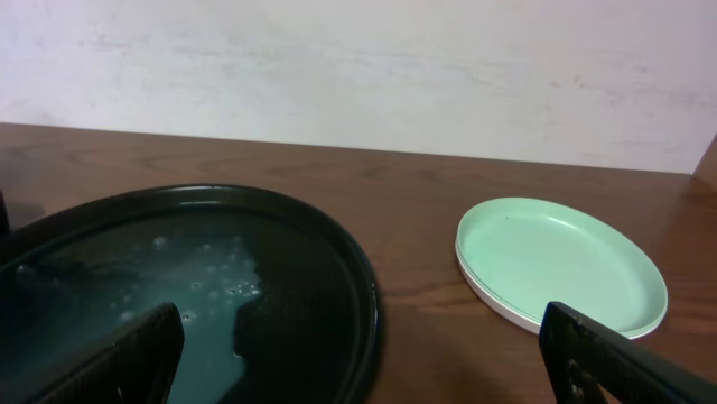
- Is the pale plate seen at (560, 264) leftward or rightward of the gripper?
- Going by the photo, right.
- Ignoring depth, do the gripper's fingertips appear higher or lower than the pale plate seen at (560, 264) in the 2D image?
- In the 2D image, the gripper's fingertips appear lower than the pale plate seen at (560, 264).
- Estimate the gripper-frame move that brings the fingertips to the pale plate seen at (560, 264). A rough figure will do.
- The hand-frame displacement from the fingertips to the pale plate seen at (560, 264) is 212 mm to the right, 145 mm down and 244 mm forward.
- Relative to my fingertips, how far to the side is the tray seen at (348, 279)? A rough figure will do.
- For the tray seen at (348, 279): 7 mm to the left.
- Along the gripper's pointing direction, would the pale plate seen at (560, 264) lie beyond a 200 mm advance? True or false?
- True
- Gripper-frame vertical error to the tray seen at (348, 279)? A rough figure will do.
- The up/down offset of the tray seen at (348, 279) from the tool axis, in gripper coordinates, is 141 mm down.
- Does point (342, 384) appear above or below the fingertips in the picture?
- Point (342, 384) appears below the fingertips in the picture.
